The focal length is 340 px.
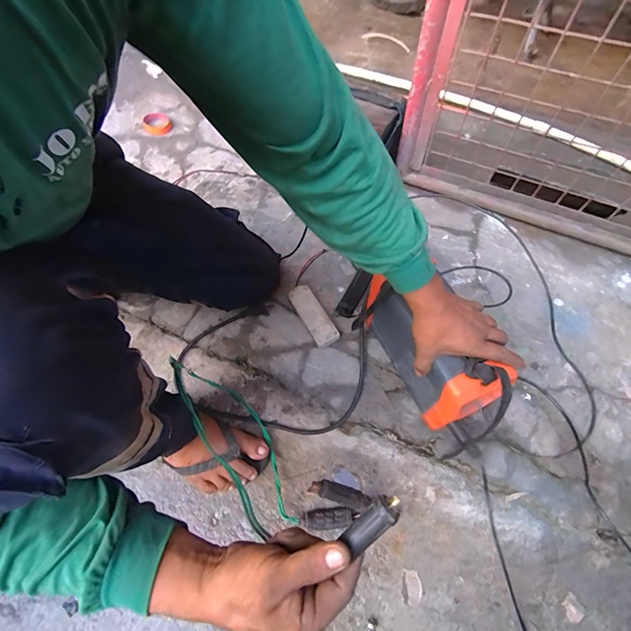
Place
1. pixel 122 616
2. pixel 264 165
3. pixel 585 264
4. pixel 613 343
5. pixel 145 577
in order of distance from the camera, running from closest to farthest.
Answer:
1. pixel 145 577
2. pixel 264 165
3. pixel 122 616
4. pixel 613 343
5. pixel 585 264

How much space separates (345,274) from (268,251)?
183 millimetres

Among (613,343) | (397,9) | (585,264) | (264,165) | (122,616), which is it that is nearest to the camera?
(264,165)

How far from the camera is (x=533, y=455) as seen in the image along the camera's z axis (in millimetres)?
574

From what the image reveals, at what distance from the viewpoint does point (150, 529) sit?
0.30 metres

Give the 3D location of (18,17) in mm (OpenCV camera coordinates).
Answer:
(-147, -148, 169)

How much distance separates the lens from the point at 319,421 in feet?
2.02

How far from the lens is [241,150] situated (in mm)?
364

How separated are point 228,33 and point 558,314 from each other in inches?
29.59

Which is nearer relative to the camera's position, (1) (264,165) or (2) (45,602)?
(1) (264,165)

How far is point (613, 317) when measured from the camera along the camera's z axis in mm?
698

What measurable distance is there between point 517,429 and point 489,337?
24.4cm

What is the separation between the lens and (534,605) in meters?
0.50

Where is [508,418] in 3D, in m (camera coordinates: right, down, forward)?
(0.342, 0.183, 0.607)

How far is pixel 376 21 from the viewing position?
1.32 m

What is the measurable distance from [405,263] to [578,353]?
49.7cm

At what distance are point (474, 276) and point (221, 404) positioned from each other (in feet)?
1.93

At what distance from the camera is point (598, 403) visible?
61.8 cm

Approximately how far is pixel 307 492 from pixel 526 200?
0.77m

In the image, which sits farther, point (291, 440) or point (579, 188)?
point (579, 188)

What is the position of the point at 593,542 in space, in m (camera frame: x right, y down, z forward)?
(0.432, 0.352, 0.530)

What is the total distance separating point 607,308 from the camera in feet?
2.33
